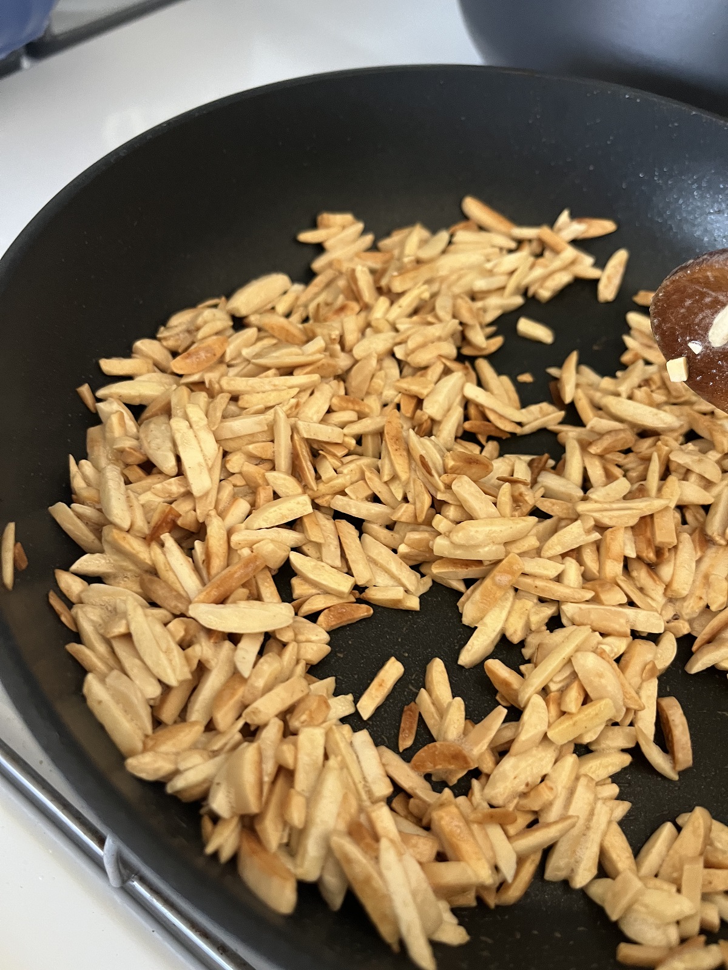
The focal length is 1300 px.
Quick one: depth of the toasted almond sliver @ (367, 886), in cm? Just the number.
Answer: 21
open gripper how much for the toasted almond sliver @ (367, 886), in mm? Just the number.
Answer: 5
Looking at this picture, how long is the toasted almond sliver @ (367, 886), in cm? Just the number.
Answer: 2
